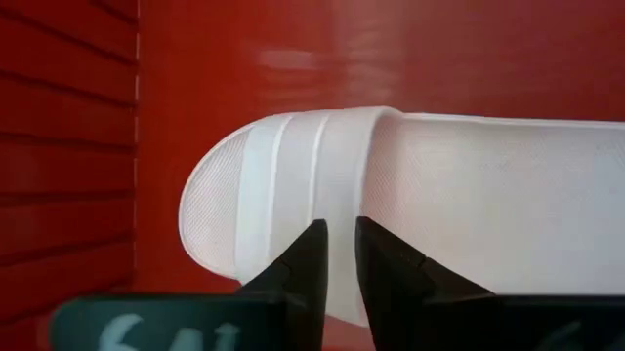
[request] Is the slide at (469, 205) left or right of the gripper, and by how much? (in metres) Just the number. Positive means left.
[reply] -0.064
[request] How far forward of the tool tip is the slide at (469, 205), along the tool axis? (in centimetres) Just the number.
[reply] 4.1
